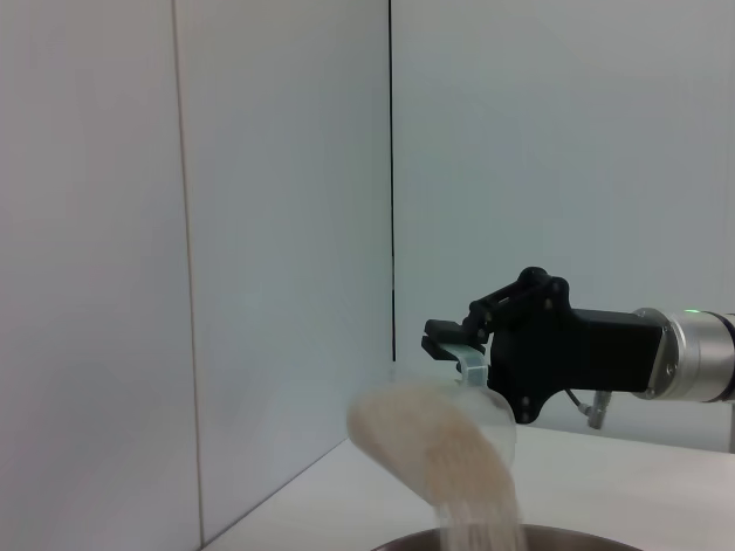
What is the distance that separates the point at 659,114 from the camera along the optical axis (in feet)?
2.502

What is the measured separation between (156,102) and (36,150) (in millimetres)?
112

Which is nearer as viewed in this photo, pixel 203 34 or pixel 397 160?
pixel 203 34

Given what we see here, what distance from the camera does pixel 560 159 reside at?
2.667 feet

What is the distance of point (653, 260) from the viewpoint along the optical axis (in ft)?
2.589

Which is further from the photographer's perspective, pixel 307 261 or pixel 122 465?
pixel 307 261

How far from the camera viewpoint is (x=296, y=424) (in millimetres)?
730

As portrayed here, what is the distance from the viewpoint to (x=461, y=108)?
0.851 meters

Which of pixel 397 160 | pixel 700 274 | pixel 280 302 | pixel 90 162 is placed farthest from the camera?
pixel 397 160

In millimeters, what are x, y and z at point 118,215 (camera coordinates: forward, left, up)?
(490, 171, 41)

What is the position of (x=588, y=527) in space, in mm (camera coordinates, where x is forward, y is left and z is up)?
(623, -190, -217)

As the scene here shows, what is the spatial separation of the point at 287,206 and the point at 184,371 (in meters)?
0.198

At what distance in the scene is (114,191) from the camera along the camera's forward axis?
1.592 ft

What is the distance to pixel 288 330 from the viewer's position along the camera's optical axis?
70.2 centimetres

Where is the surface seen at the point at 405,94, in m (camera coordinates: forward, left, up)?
(0.877, -0.047, 0.223)

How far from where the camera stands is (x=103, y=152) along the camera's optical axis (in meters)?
0.474

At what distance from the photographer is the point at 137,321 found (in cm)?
51.2

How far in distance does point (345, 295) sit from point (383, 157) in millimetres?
186

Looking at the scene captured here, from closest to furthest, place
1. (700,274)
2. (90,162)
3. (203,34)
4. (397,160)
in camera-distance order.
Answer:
(90,162) < (203,34) < (700,274) < (397,160)

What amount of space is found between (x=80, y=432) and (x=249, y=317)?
198 millimetres

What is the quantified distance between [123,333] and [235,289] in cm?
13.3

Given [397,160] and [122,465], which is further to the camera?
[397,160]

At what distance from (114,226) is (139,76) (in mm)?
107
